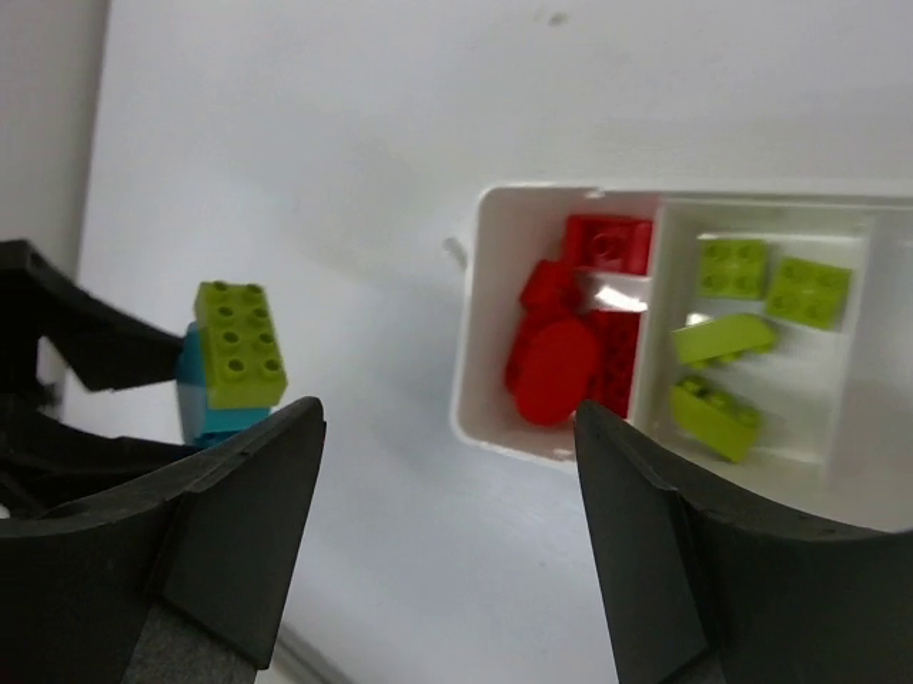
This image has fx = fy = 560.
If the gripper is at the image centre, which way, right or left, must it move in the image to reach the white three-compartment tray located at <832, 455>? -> right
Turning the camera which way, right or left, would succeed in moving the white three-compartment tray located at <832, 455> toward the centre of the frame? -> right
